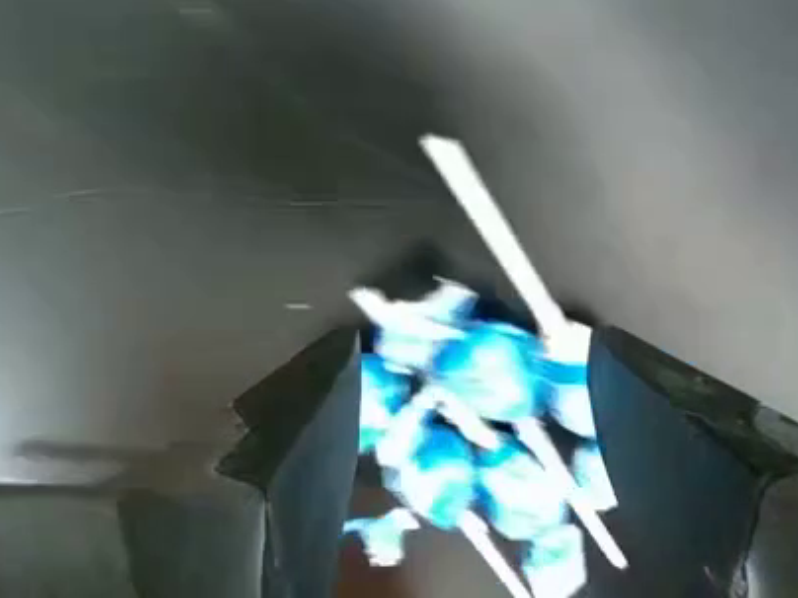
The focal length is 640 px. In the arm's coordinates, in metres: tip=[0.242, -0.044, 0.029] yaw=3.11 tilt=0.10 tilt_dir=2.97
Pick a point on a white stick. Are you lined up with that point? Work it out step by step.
White stick: at (490, 233)
Spot straight below the gripper: (447, 284)
Offset right in the image ~ 0.010 m
Offset up in the image ~ 0.011 m
Image right, in the arm's axes = (cos(yaw), sin(yaw)) = (cos(3.11), sin(3.11)) = (-1.000, 0.032)
Image up, in the arm's axes = (-sin(yaw), cos(yaw)) = (-0.032, -1.000)
Move = offset right * image right + offset up * image up = 0.010 * (-1.000, 0.032) + 0.011 * (-0.032, -1.000) = (-0.010, -0.011) m
Target = tip + move = (0.242, -0.044) + (-0.010, -0.011) = (0.232, -0.055) m
Distance to move = sqrt((-0.010)**2 + (-0.011)**2) = 0.015 m
Lined up (within 0.02 m)? 0.015 < 0.02, so yes
